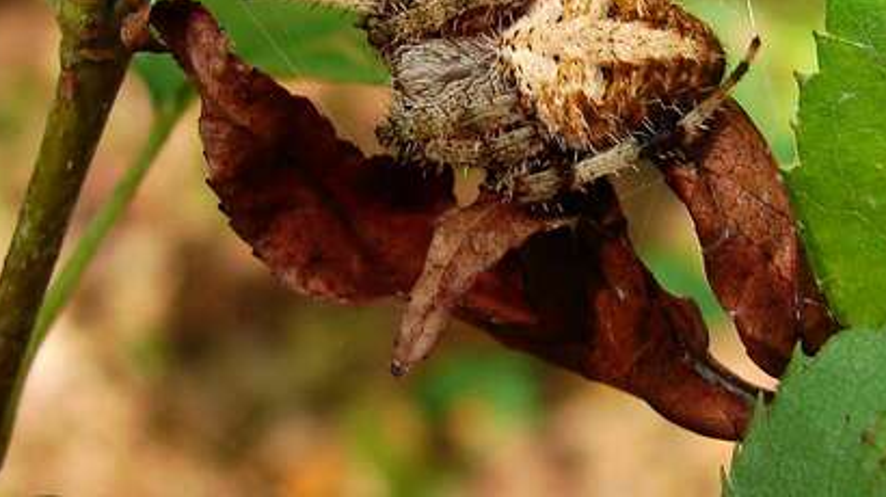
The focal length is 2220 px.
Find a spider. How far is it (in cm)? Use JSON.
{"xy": [543, 44], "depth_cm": 10.3}
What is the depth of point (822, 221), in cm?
9.3
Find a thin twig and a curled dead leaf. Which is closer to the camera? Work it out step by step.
Thin twig: at (104, 223), depth: about 11.6 cm
Curled dead leaf: at (750, 240), depth: about 9.5 cm
Comparison: 9.5 < 11.6
Closer: curled dead leaf
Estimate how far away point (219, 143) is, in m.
0.095
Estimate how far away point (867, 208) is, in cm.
9.1
